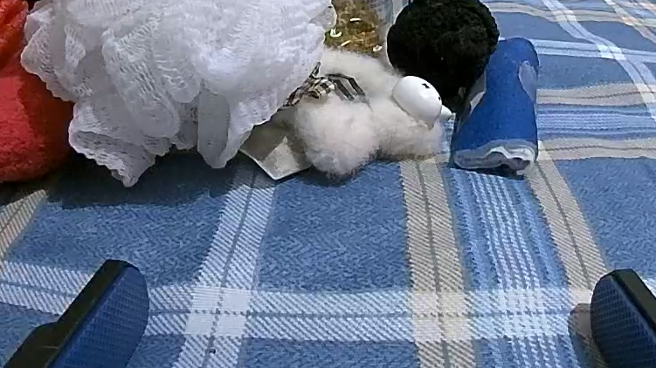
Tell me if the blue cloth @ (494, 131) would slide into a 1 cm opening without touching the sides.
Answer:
no
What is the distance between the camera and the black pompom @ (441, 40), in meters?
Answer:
0.171 m
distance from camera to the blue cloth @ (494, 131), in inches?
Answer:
6.2 in
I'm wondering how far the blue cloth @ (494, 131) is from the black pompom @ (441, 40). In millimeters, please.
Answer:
35 mm
